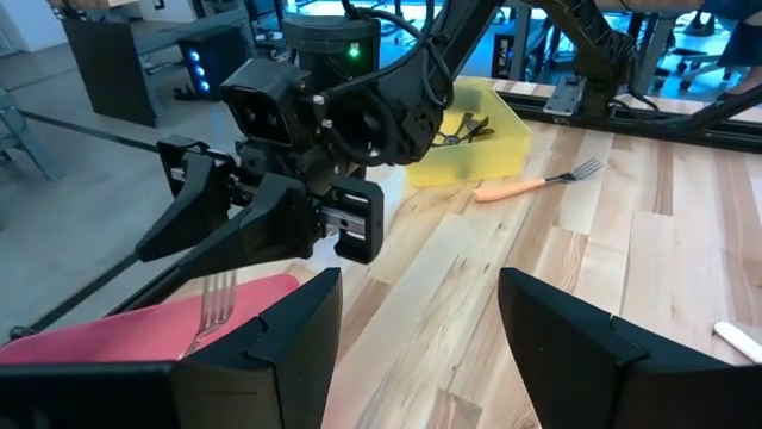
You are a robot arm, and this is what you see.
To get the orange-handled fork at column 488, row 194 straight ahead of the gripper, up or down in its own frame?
Move the gripper down.
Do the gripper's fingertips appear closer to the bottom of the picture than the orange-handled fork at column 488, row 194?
Yes.
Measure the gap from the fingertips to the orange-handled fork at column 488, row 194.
About 17.5 in from the orange-handled fork at column 488, row 194.
